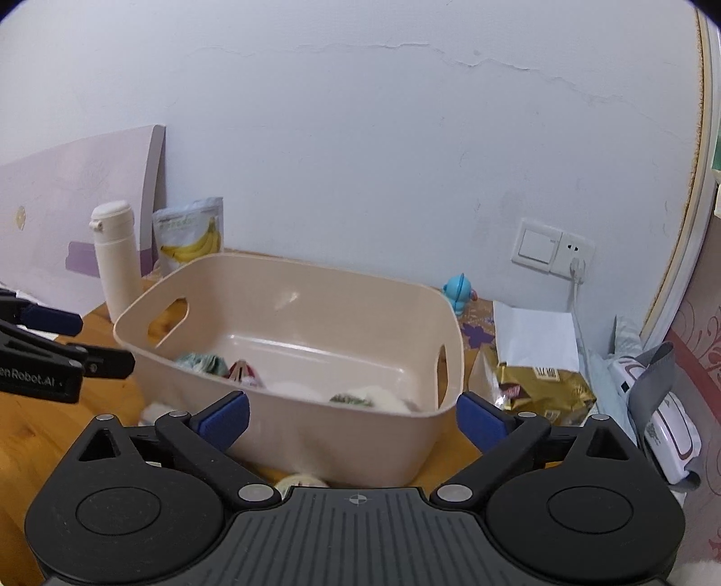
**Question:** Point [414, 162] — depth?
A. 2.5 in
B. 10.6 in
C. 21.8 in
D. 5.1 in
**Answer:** C

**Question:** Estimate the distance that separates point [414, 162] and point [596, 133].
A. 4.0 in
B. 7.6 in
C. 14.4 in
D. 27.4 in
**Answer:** C

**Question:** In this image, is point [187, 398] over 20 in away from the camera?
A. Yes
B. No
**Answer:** B

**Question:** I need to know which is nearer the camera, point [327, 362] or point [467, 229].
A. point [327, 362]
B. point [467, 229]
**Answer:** A

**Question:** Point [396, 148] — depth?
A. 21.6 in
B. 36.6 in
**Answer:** A

